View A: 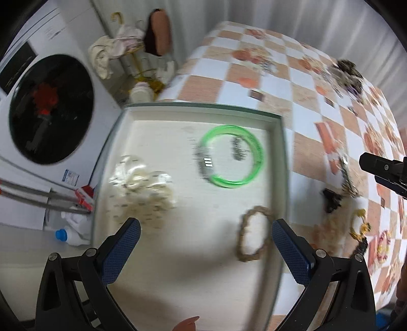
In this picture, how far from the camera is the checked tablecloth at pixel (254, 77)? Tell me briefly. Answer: Looks like 9.5 in.
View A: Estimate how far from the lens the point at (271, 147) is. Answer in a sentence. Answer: The camera is 7.6 in from the point at (271, 147).
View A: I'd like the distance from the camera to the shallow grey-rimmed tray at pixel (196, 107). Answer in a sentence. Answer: I'd say 7.2 in.
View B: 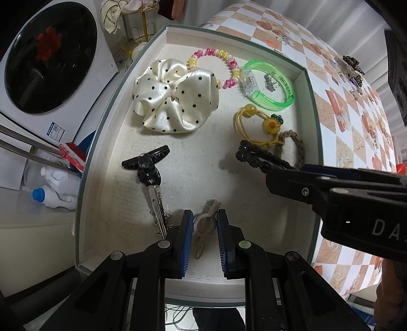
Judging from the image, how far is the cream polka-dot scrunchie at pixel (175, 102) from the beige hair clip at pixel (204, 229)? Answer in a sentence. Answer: That's roughly 4.2 in.
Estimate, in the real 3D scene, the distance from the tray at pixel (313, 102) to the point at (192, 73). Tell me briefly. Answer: Roughly 6.0 in.
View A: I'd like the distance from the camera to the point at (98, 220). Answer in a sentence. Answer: The point at (98, 220) sits about 5.9 in away.
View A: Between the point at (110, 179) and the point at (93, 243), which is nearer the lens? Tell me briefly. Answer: The point at (93, 243), I think.
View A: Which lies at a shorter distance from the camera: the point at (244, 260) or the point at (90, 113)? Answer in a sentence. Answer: The nearer one is the point at (244, 260).
